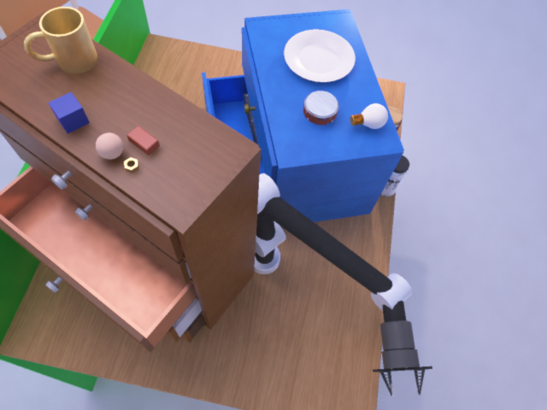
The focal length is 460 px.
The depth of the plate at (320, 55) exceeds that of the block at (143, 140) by 0.52 meters.
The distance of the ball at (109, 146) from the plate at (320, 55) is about 0.73 meters.
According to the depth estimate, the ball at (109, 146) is 0.68 meters from the camera.
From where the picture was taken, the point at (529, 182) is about 2.47 meters away.
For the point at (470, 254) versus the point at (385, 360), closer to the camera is the point at (385, 360).
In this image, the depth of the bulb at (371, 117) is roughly 1.08 meters.
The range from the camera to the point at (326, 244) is 1.05 meters.
